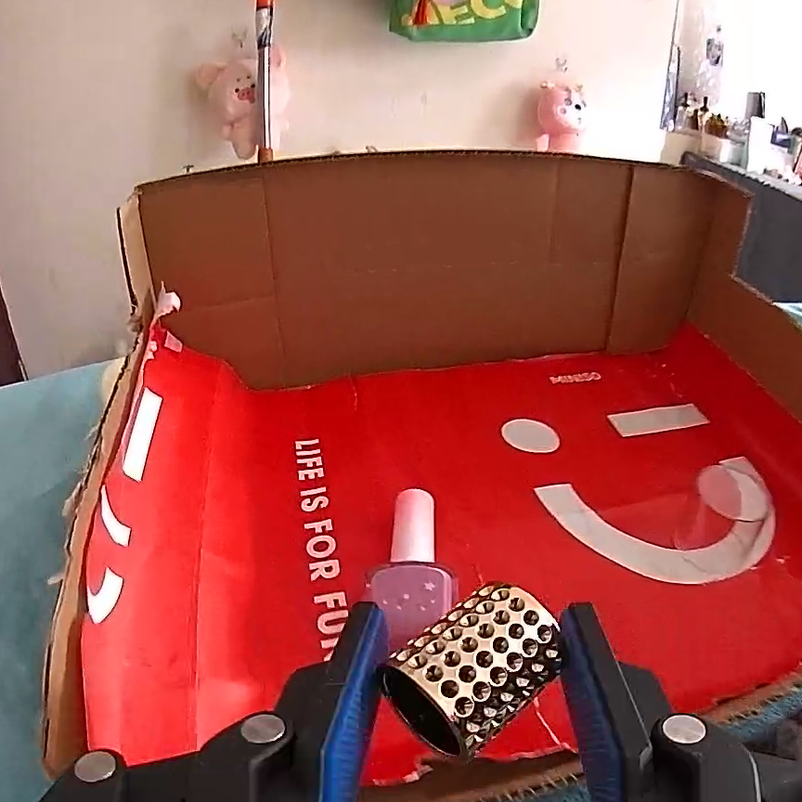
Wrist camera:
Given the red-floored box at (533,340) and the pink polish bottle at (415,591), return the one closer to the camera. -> pink polish bottle
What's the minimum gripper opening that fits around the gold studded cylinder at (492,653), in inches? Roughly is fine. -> 1
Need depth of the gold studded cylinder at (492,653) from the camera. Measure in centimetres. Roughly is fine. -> 10
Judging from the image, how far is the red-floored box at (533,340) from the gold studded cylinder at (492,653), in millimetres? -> 293
